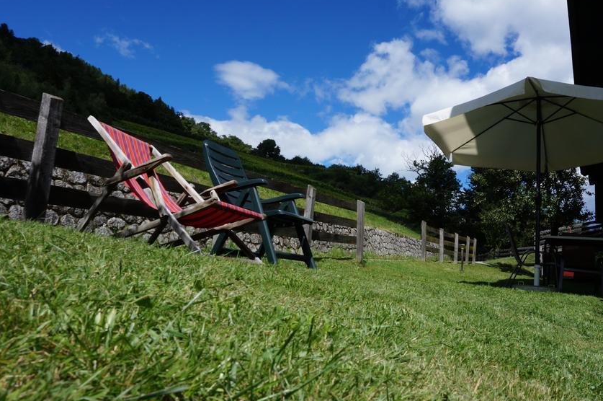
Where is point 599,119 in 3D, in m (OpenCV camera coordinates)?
(4.67, -1.27, 7.03)

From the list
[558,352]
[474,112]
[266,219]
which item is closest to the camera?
[558,352]

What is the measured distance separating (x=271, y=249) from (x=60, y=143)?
556 cm

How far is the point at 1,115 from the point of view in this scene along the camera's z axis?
809cm

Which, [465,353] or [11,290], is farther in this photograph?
[465,353]

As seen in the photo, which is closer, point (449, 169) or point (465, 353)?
point (465, 353)

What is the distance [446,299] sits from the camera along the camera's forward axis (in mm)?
4184

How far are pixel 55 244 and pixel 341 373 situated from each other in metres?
1.60

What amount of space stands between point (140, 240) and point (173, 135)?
87.7ft

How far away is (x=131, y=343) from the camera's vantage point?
1182mm

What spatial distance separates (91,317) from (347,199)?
26.5m

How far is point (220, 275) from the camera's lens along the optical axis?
240cm

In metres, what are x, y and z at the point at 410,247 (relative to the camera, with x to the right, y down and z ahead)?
(4.32, 1.84, 18.03)

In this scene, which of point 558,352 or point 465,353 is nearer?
point 465,353

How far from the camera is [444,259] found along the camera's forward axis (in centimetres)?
1787

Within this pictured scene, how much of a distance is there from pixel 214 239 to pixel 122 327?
5.66 metres

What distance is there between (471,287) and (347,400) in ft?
18.5

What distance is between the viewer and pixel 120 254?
2.34 m

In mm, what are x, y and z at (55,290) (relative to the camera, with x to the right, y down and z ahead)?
(-774, 283, 1487)

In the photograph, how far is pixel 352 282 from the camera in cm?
398

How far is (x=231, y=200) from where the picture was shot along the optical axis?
496 cm

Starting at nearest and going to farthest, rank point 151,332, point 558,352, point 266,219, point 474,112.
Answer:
point 151,332
point 558,352
point 266,219
point 474,112

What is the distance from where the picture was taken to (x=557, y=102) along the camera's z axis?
696 cm
